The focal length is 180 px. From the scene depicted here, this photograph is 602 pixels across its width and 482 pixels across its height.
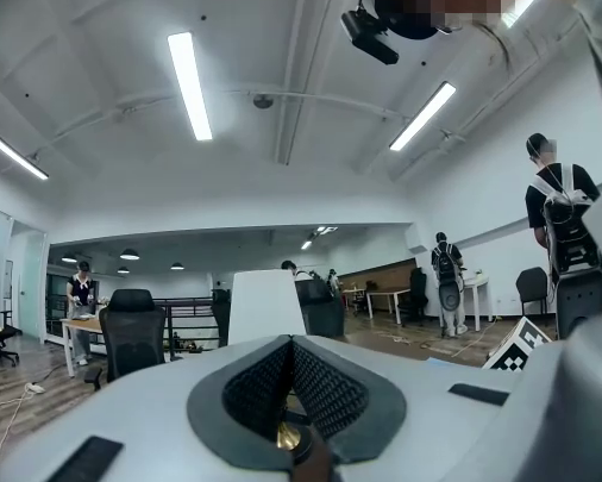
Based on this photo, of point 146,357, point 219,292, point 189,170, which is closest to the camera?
point 146,357

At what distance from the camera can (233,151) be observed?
318.7cm

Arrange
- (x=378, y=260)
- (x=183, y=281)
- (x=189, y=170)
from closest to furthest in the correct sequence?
(x=189, y=170) → (x=183, y=281) → (x=378, y=260)

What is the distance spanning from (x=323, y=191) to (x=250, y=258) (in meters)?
2.991

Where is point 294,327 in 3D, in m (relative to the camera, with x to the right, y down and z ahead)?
(-0.011, 0.157, 0.303)

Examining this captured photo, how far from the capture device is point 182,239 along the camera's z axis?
15.497 ft

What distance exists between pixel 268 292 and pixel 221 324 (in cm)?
196.5

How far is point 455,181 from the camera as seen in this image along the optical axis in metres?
2.797

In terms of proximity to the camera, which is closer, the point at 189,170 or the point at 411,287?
the point at 189,170

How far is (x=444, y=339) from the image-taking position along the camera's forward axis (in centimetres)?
218.9

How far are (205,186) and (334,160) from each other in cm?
267.9

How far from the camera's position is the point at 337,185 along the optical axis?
3611mm

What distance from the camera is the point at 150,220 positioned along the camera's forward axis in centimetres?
261.8

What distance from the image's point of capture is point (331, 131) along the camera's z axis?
2.890 m

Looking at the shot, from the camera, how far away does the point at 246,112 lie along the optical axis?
237.8cm

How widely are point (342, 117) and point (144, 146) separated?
3.609 meters

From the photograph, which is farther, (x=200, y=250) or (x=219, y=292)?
(x=200, y=250)

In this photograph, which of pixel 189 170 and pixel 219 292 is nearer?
pixel 219 292

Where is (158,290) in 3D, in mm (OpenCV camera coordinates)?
(-4198, 1460, 4338)

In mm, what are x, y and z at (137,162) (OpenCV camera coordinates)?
(-3349, -1654, 2740)

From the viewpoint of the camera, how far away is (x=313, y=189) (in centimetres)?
345.7

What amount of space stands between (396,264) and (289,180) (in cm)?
397.4

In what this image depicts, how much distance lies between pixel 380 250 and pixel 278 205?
3836 mm
